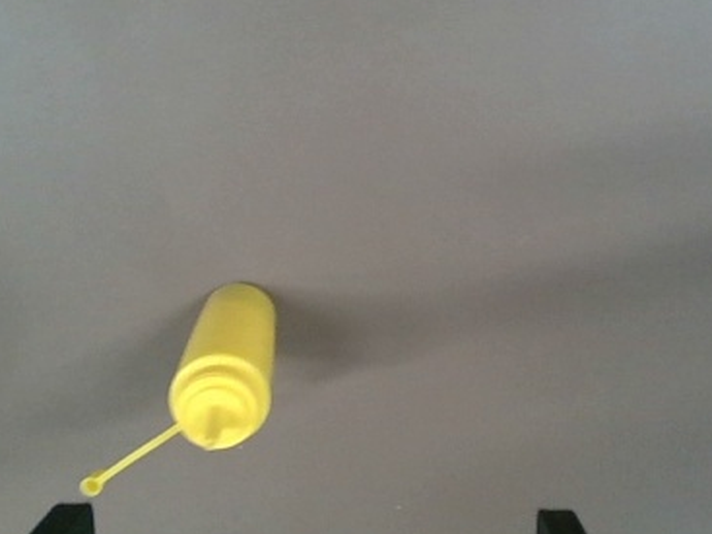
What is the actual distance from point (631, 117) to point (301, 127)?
0.212 m

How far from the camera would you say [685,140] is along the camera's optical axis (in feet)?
1.586

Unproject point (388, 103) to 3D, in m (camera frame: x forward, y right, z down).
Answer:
(0.468, 0.021, -0.102)

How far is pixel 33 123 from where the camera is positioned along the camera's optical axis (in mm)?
461

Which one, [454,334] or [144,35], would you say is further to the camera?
[454,334]

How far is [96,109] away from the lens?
46.1cm

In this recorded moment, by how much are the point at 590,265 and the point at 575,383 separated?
85 millimetres

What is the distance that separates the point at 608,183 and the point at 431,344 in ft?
0.519

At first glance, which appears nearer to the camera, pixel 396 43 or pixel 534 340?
pixel 396 43

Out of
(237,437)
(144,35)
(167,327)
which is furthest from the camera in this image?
(167,327)

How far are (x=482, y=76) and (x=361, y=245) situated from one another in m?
0.131

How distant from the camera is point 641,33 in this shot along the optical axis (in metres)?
0.465

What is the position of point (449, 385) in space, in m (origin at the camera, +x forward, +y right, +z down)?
(0.517, 0.064, 0.081)

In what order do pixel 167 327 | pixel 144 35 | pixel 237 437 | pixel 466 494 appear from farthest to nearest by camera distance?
1. pixel 466 494
2. pixel 167 327
3. pixel 144 35
4. pixel 237 437

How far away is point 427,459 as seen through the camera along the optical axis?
53.1 centimetres

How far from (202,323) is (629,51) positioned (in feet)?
1.025

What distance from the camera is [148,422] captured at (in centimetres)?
51.4

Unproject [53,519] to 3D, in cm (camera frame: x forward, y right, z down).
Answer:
(14.3, -5.7, 4.7)

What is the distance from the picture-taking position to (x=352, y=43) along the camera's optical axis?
18.03 inches

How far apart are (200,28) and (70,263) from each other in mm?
170

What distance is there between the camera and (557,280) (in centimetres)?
50.2

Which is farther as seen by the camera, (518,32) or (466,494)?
(466,494)

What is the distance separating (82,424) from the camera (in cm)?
51.2
